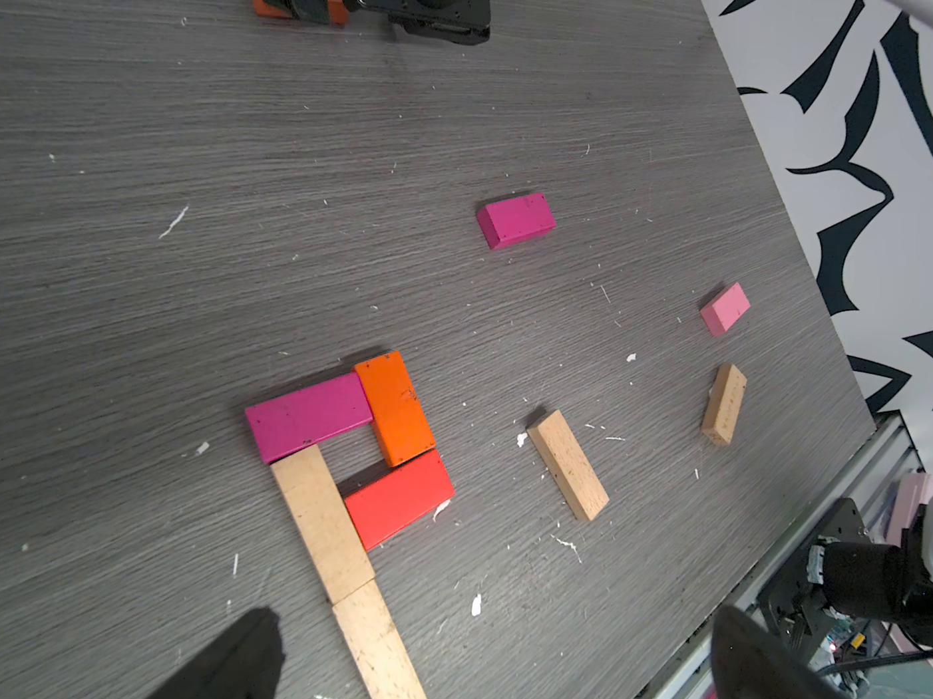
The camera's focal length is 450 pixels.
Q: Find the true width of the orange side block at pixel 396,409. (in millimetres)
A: Roughly 29 millimetres.
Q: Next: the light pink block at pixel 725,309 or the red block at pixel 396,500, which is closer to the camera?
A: The nearer one is the red block.
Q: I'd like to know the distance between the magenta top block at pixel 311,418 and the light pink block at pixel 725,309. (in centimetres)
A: Looks like 40.7 centimetres.
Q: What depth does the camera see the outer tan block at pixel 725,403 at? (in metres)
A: Around 0.420 metres.
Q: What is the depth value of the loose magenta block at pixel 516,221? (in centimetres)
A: 34.2 centimetres from the camera.
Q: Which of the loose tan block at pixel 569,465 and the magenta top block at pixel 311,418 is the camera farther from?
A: The loose tan block sits farther back.
